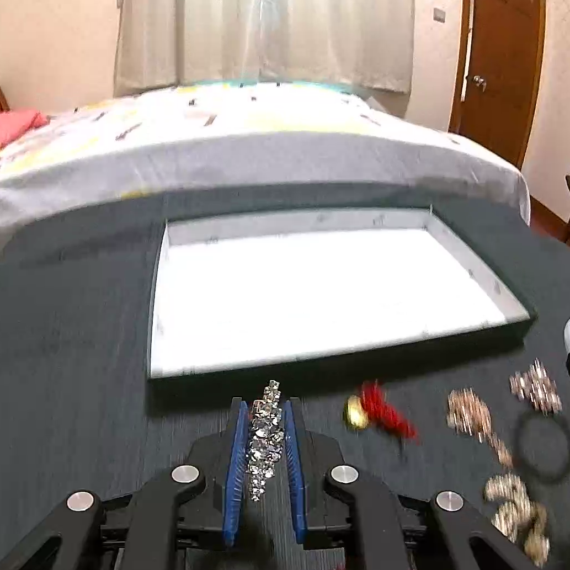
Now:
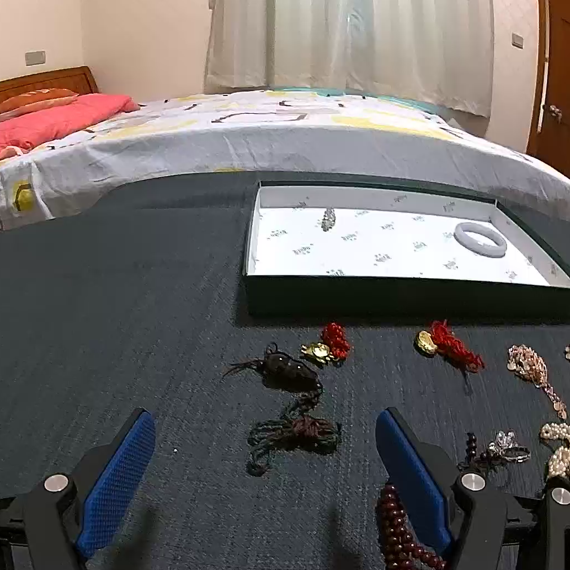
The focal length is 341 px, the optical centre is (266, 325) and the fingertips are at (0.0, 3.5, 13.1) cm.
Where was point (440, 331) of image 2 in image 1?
[370, 398]
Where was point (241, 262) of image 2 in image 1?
[145, 346]
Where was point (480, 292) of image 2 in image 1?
[416, 346]
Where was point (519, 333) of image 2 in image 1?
[459, 375]
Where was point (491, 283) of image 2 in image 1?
[425, 341]
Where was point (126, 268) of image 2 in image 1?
[33, 351]
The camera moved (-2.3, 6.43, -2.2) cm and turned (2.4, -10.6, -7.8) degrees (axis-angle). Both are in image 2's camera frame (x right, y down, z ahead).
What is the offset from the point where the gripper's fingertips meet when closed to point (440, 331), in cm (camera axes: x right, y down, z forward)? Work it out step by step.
Same point in image 1: (370, 398)
Lens distortion: noticeable, but triangulation still works here
Corrected for the turn = (370, 398) rotated by (-2.4, 10.6, 7.8) degrees = (432, 439)
Parallax in y = 439 - 331 = 108 px
Pixels from centre = 439 - 325 = 114 px
Depth = (focal length · move down - pixels from centre · move ahead) / parallax = (341 · 6.43 - 114 · (-2.2)) / 108 = (2192.63 - (-250.8)) / 108 = 2443.43 / 108 = 22.6 cm
Right of the camera ≈ 12.7 cm
Down from the camera ≈ 0.5 cm
Offset = (right, down, depth) - fingertips = (12.7, 0.5, 22.6) - (0.0, 3.5, 13.1) = (12.7, -3.0, 9.5) cm
Between the fingers? no
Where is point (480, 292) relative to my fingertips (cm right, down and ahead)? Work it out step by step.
Same point in image 1: (416, 346)
Lens distortion: too large to triangulate
Estimated depth ≈ 22.1 cm
Right of the camera ≈ 16.3 cm
Down from the camera ≈ -2.5 cm
Offset = (right, down, depth) - fingertips = (16.3, -2.5, 22.1) - (0.0, 3.5, 13.1) = (16.3, -6.0, 9.0) cm
Between the fingers? no
